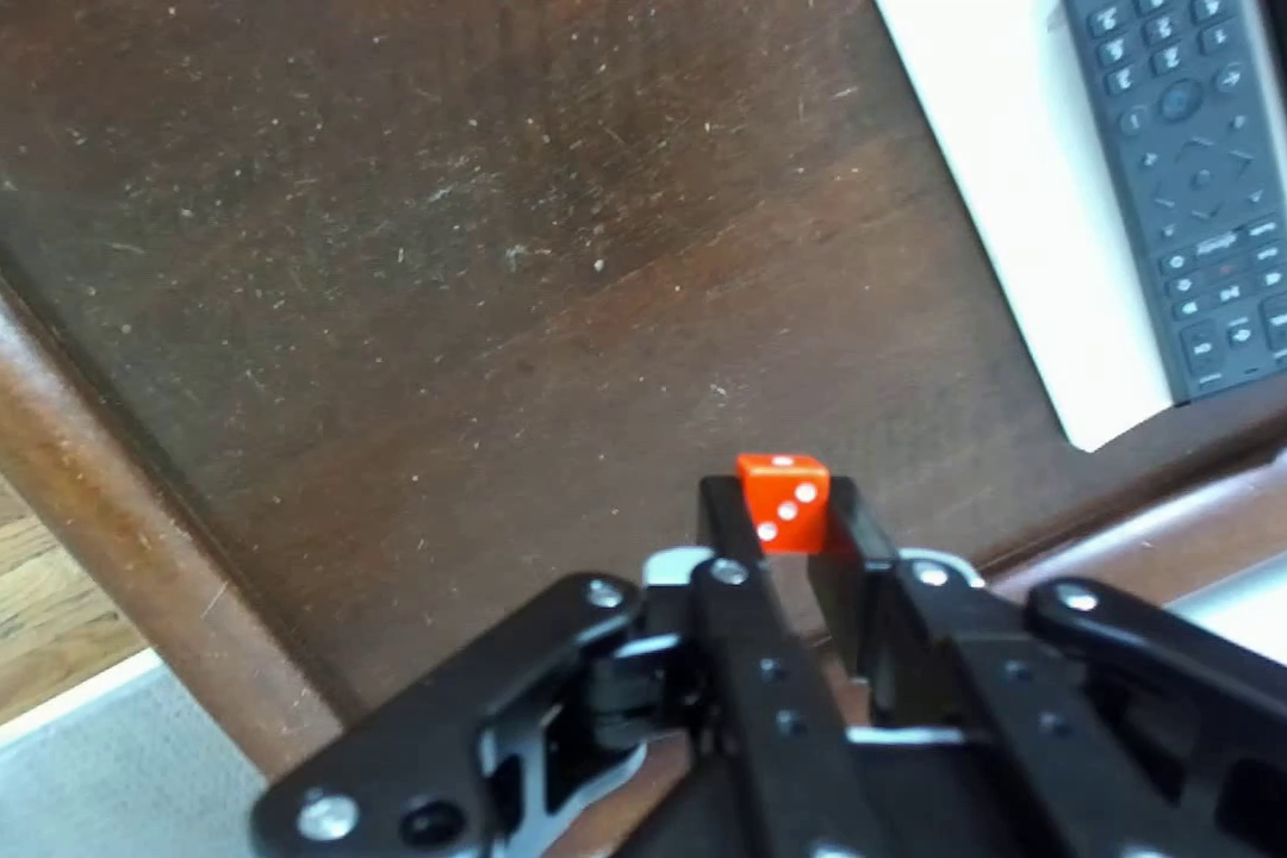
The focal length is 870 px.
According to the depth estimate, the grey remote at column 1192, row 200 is 28.5 cm from the camera.
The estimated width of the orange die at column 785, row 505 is 1.4 cm.
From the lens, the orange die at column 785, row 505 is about 16.0 cm away.
